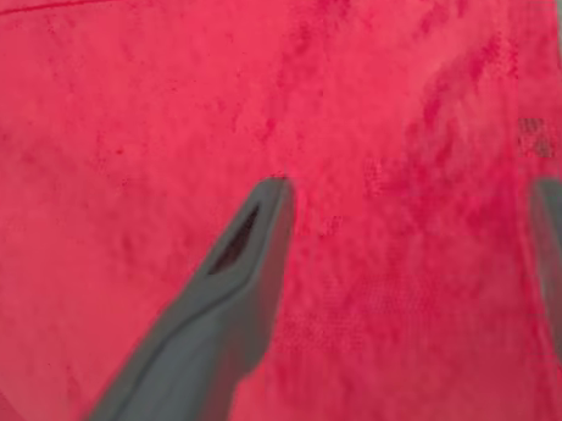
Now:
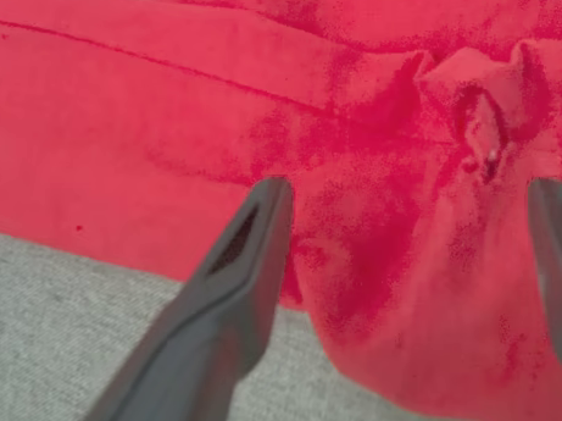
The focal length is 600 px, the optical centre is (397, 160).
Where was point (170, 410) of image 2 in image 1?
on the gripper
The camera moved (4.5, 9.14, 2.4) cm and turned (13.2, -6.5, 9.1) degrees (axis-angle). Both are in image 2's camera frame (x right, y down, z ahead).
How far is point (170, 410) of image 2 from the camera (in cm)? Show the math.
Match in image 1: it moves with the camera, so can't triangulate
Depth: about 6.8 cm
